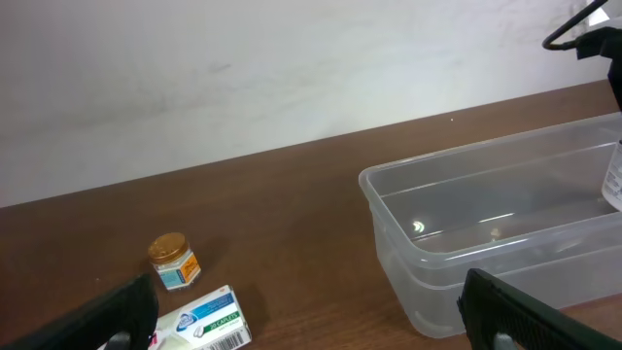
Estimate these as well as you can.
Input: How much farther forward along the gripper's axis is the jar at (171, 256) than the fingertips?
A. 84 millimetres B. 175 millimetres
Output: B.
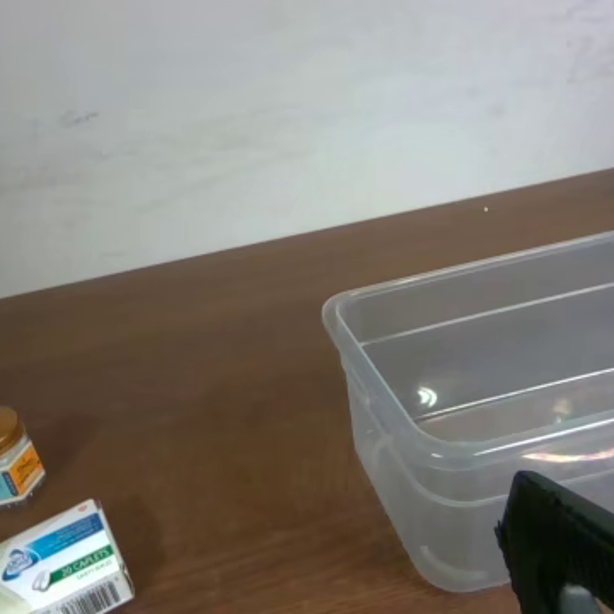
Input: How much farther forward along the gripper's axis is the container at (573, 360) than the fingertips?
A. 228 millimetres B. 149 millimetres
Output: A.
